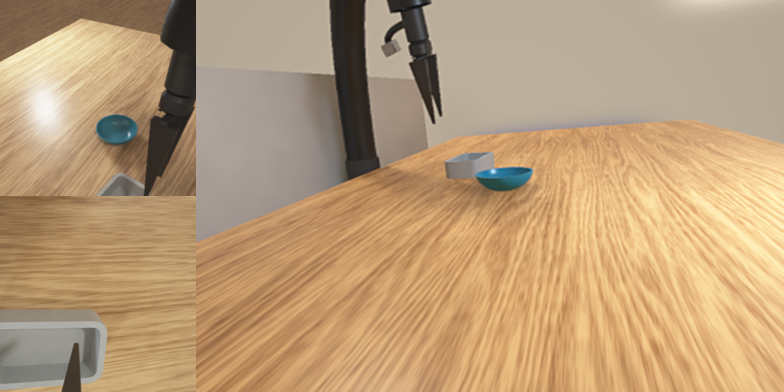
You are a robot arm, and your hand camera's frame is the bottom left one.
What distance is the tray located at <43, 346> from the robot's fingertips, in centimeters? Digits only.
12.7
